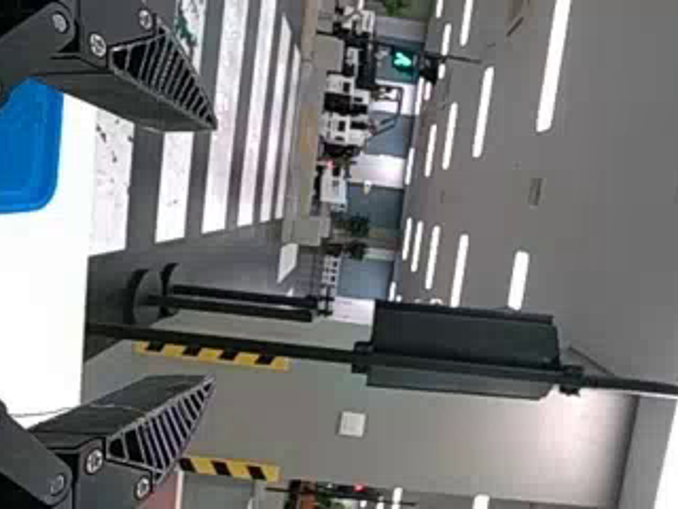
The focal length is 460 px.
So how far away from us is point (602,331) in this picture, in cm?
274.9 centimetres or so.
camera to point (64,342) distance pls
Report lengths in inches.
21.2 inches from the camera.
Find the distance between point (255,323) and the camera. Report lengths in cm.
Maybe 276.8 centimetres.
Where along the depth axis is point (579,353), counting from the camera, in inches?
Around 117.0 inches.
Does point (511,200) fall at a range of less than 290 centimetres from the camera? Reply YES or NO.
NO
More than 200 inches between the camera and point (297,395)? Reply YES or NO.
NO
